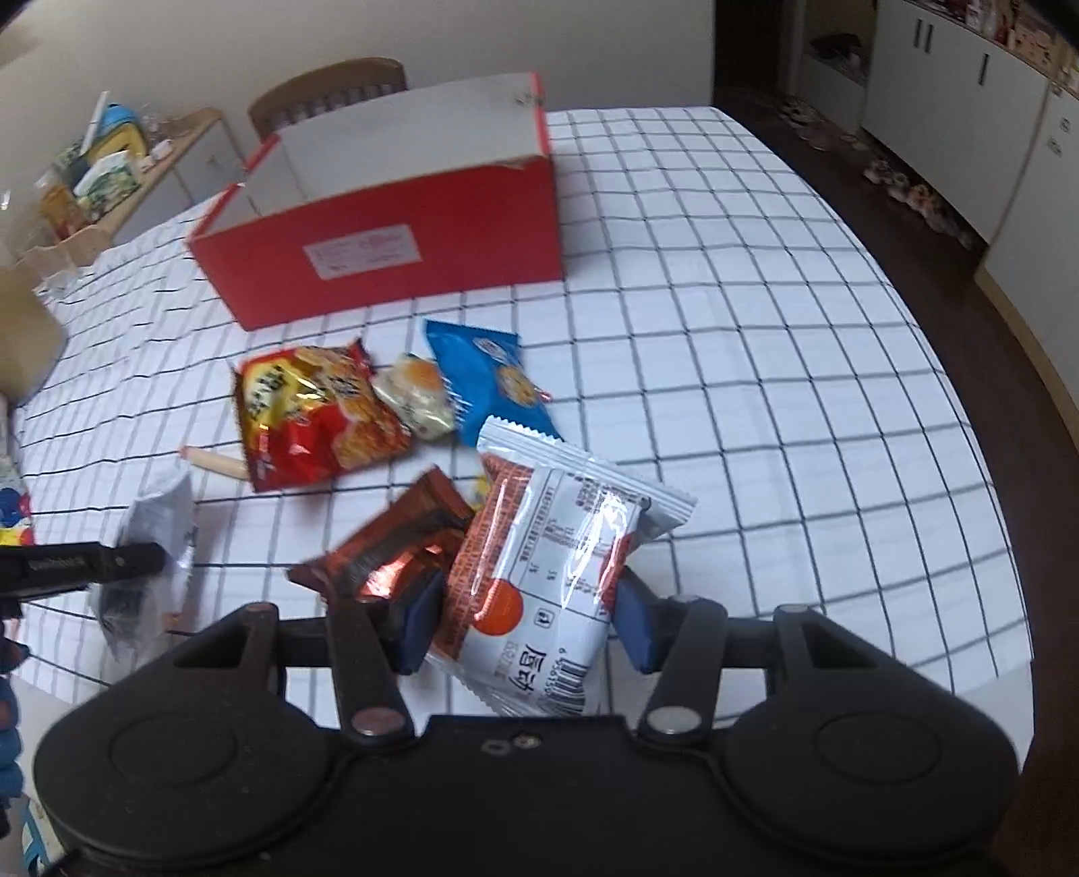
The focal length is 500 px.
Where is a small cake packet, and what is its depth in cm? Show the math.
Position in the image: (419, 399)
Endpoints: (395, 413), (444, 383)
Size in pixels = √((444 - 395)² + (413 - 383)²) = 57 px
Real size ≈ 3.3 cm
Depth = focal length × real size / size in pixels = 500 × 3.3 / 57 = 28.9 cm
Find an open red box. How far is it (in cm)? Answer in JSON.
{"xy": [405, 250], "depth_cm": 32.8}
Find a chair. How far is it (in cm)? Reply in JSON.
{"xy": [331, 95], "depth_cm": 94.1}
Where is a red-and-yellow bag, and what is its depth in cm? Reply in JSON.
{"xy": [311, 419], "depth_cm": 26.7}
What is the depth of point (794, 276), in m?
0.342
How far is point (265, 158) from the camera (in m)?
0.386
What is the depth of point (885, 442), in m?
0.262
